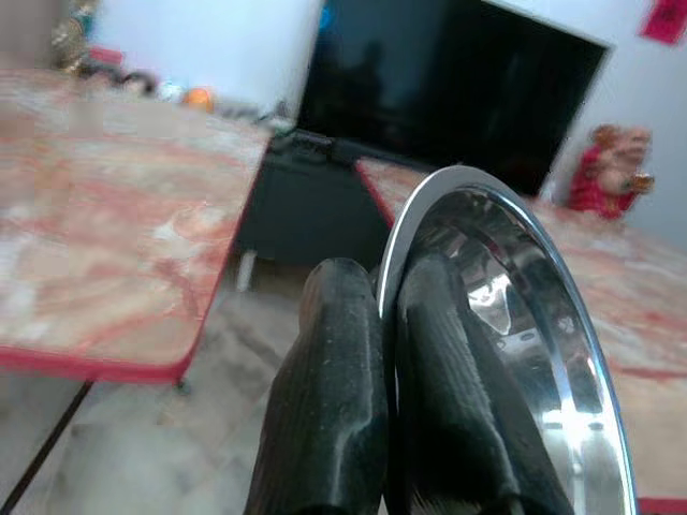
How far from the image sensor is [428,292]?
0.080 m

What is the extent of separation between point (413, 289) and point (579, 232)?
3.205 ft

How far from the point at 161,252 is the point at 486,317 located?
12.67 inches

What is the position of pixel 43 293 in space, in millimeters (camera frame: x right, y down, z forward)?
(-217, 25, 312)

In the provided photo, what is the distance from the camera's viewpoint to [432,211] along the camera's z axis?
0.407 ft

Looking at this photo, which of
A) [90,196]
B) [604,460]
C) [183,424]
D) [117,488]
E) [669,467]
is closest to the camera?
[604,460]

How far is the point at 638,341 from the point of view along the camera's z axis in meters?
0.511

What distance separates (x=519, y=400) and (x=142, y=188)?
0.545m

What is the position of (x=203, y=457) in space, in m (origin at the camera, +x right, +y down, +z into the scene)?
(-0.336, 0.471, 1.028)

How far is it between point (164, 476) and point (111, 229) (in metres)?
0.762

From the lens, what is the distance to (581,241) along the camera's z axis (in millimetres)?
870

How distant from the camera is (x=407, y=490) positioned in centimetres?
6.7

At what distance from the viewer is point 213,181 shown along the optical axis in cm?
61.0

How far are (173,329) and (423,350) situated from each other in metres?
0.287

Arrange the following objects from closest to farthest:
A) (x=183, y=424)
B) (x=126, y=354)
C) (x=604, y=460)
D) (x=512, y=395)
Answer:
1. (x=512, y=395)
2. (x=604, y=460)
3. (x=126, y=354)
4. (x=183, y=424)

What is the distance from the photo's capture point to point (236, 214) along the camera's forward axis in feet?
1.747

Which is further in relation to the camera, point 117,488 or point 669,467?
point 117,488

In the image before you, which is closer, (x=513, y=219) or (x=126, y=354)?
(x=513, y=219)

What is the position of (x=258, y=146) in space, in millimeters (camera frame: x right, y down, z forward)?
(-175, -222, 868)

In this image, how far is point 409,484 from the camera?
2.61 inches

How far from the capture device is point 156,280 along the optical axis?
36.4cm

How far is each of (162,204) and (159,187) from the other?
5.4 cm

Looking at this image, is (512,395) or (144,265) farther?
(144,265)
